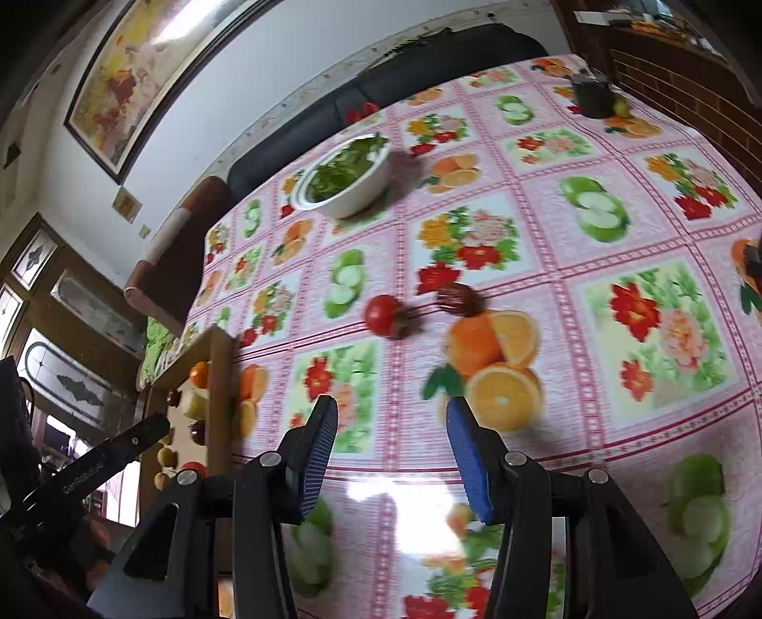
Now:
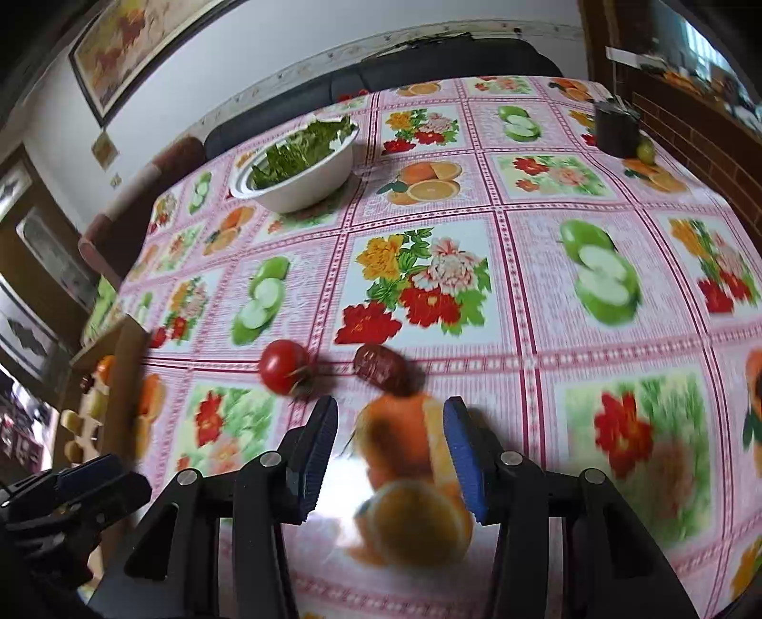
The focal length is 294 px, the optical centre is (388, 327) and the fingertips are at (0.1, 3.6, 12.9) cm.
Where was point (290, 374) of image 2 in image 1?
[392, 315]
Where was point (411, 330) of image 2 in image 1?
[470, 273]
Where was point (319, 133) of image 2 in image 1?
[360, 148]
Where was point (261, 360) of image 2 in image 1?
[361, 318]
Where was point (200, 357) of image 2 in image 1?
[298, 337]
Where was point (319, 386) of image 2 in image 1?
[411, 325]
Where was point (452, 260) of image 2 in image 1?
[487, 223]
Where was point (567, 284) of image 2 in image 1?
[572, 222]
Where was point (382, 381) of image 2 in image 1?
[458, 304]
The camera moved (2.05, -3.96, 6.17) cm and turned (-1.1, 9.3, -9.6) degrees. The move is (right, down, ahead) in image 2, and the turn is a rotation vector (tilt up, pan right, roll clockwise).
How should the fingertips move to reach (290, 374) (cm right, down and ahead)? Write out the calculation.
Same point in image 1: (392, 315)
Lens distortion: small
Corrected for the turn = (392, 315) rotated by (1.1, -9.3, 9.6) degrees = (347, 306)
Disparity in y = 306 − 374 = -68 px
Pixels from centre = 306 − 327 = -21 px
Depth = (focal length × move down − pixels from centre × move ahead) / disparity = (294 × (-3.96) − (-21) × 6.17) / (-68) = (-1164.24 − (-129.57)) / (-68) = -1034.67 / (-68) = 15.2 cm
Right of the camera ≈ -5.3 cm
Down from the camera ≈ 2.5 cm
From the fingertips = (right, down, depth) − fingertips = (-5.3, 2.5, 15.2) − (0.1, 3.6, 12.9) = (-5.4, -1.1, 2.3) cm
If I closed now, would that point be between the fingertips? no
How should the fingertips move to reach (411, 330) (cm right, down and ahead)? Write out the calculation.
Same point in image 1: (470, 273)
Lens distortion: small
Corrected for the turn = (470, 273) rotated by (1.1, -9.3, 9.6) degrees = (429, 279)
Disparity in y = 279 − 330 = -51 px
Pixels from centre = 279 − 327 = -48 px
Depth = (focal length × move down − pixels from centre × move ahead) / disparity = (294 × (-3.96) − (-48) × 6.17) / (-51) = (-1164.24 − (-296.16)) / (-51) = -868.08 / (-51) = 17.0 cm
Right of the camera = (x − centre x) × depth / focal length = (411 − 388) × 17.0 / 294 = 1.3 cm
Down from the camera = (y − centre y) × depth / focal length = (330 − 327) × 17.0 / 294 = 0.2 cm
From the fingertips = (right, down, depth) − fingertips = (1.3, 0.2, 17.0) − (0.1, 3.6, 12.9) = (1.2, -3.4, 4.1) cm
If I closed now, would that point be between the fingertips? no
